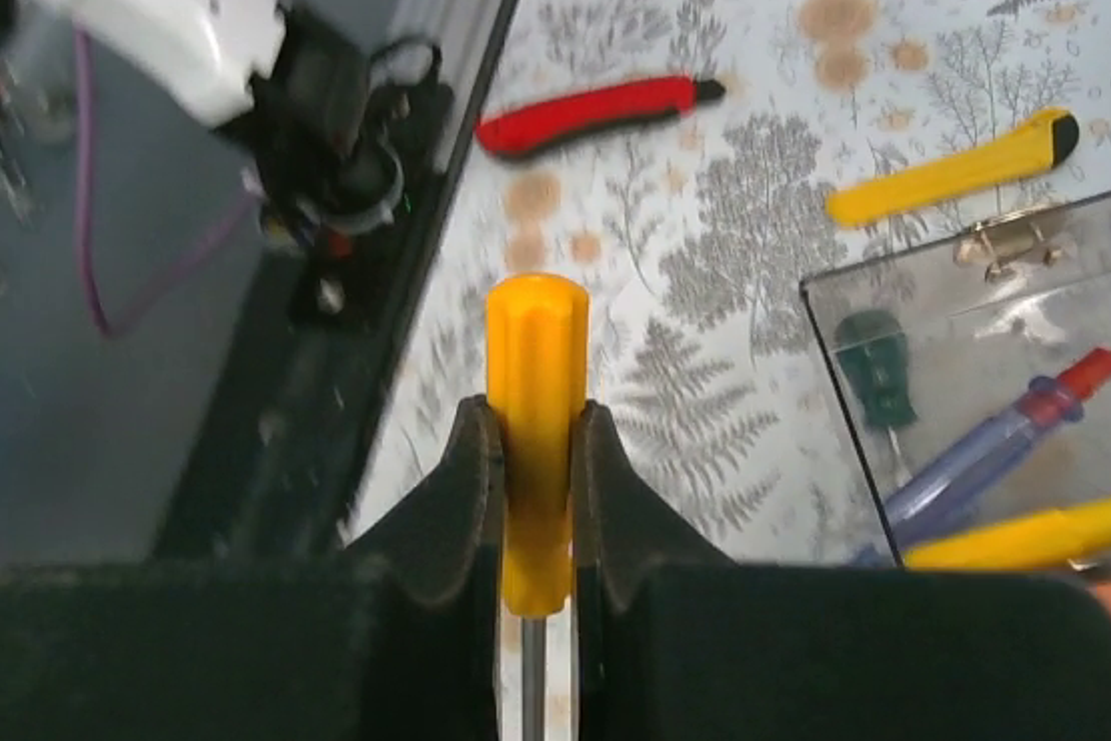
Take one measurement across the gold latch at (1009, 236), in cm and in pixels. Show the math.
Actual size ≈ 1.9 cm
Edges: (1003, 214), (1018, 264)
Size in the image = sqrt((1018 - 1003)^2 + (264 - 214)^2) = 52 px
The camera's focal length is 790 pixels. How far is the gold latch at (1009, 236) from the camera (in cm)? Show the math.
Distance = focal length * actual size / size in the image = 790 * 1.9 / 52 = 28.9 cm
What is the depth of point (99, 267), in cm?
61.3
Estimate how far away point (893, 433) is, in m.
0.38
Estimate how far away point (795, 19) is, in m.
0.49
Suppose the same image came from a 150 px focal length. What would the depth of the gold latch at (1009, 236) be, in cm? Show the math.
Distance = focal length * actual size / size in the image = 150 * 1.9 / 52 = 5.5 cm
